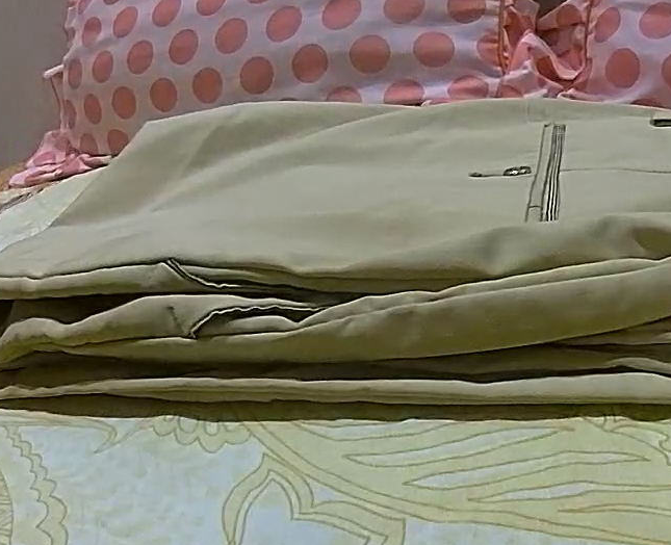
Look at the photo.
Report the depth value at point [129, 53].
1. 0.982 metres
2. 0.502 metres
2.
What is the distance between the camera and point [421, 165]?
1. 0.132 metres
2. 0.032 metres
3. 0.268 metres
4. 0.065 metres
3.
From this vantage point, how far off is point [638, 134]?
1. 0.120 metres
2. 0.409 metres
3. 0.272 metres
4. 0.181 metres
3.
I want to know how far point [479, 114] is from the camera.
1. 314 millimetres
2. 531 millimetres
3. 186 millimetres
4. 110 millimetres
1.
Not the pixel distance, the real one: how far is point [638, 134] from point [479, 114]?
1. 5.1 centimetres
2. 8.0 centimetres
2.
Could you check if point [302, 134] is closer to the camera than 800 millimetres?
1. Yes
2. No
1.
